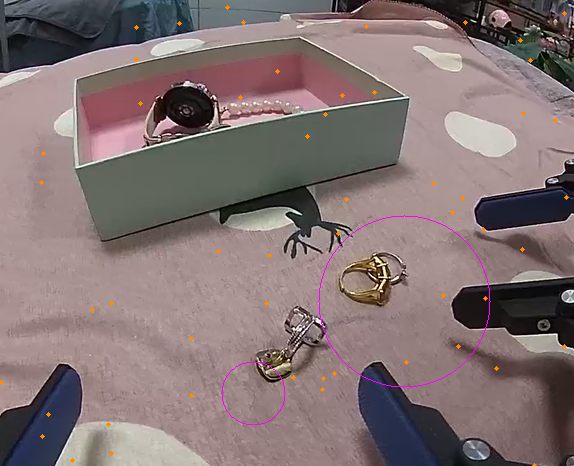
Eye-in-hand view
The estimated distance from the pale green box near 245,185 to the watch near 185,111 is 10.2 cm.
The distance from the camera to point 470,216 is 22.7 cm.
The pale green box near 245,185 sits 22.5 cm from the camera.
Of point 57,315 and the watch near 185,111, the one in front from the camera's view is point 57,315.
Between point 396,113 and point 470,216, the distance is 7.7 cm.
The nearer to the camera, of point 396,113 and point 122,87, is point 396,113.
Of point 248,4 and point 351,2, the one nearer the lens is point 351,2.
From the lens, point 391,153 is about 26.1 cm away.
